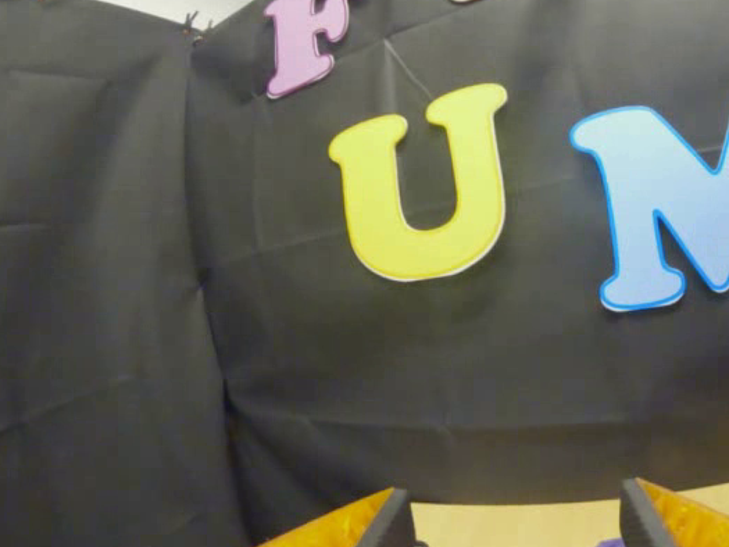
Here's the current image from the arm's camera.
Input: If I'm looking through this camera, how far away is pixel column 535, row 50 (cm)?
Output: Maybe 29.7 centimetres.
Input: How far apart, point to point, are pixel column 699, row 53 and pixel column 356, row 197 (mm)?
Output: Straight line: 312 millimetres.
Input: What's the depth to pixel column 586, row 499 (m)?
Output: It's about 0.300 metres away.
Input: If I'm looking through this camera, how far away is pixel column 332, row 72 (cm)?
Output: Depth: 41.3 centimetres.
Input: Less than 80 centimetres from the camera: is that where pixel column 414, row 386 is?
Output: yes
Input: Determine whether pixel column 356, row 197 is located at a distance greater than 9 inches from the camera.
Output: yes
